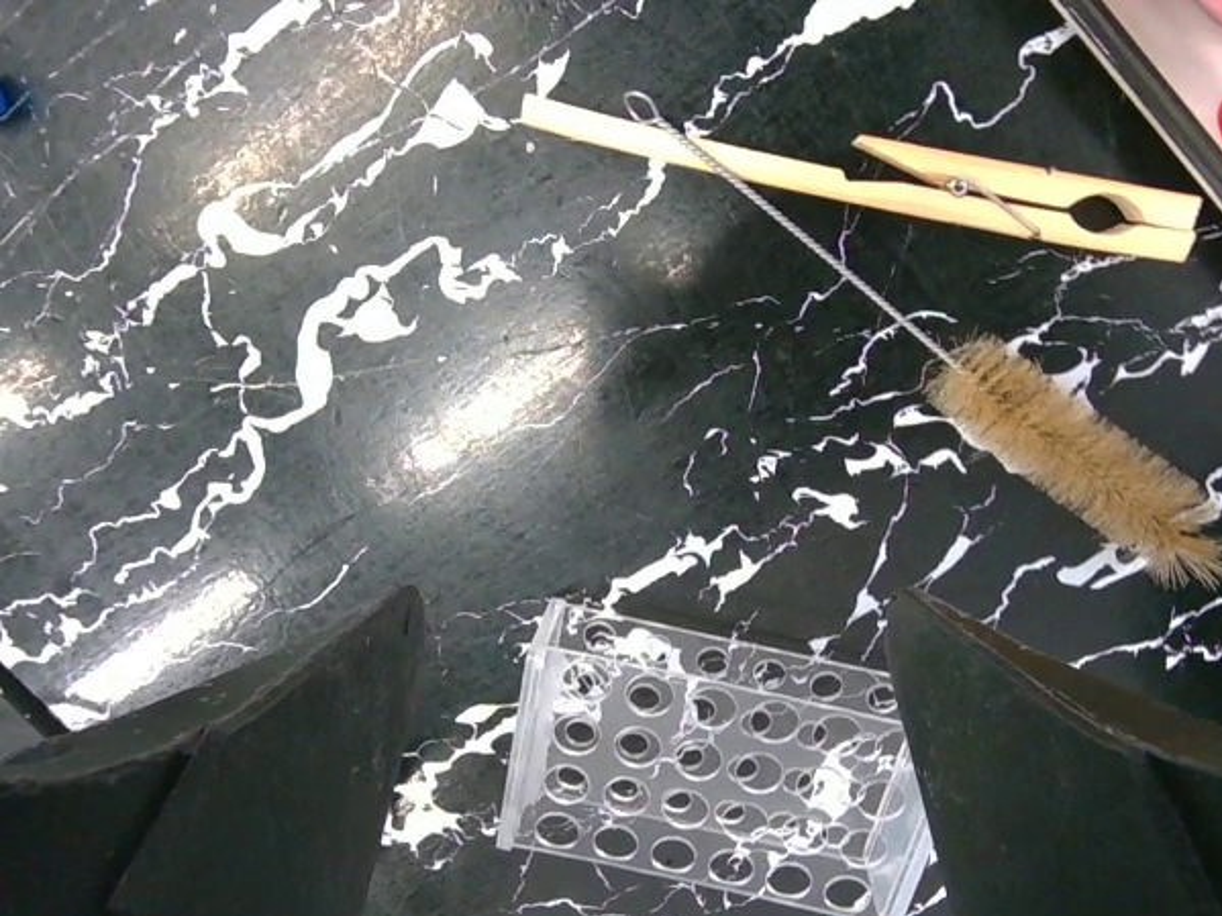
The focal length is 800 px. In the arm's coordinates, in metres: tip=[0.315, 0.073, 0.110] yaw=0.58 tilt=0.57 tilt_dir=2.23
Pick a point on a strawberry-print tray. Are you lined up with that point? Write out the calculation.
Strawberry-print tray: pixel (1220, 90)
Spot straight below the gripper: (672, 460)
Error right in the image ≈ 0.139 m
Error up in the image ≈ 0.099 m
Image right, in the arm's axes = (cos(yaw), sin(yaw)) = (cos(0.58), sin(0.58)) = (0.836, 0.548)
Image up, in the arm's axes = (-sin(yaw), cos(yaw)) = (-0.548, 0.836)
Move = error right × image right + error up × image up = 0.139 × (0.836, 0.548) + 0.099 × (-0.548, 0.836) = (0.062, 0.159) m
Goal = tip + move = (0.315, 0.073) + (0.062, 0.159) = (0.377, 0.232) m
Length of the move = √(0.062² + 0.159²) = 0.171 m
Lined up (within 0.02 m)? 0.171 ≥ 0.02, so no
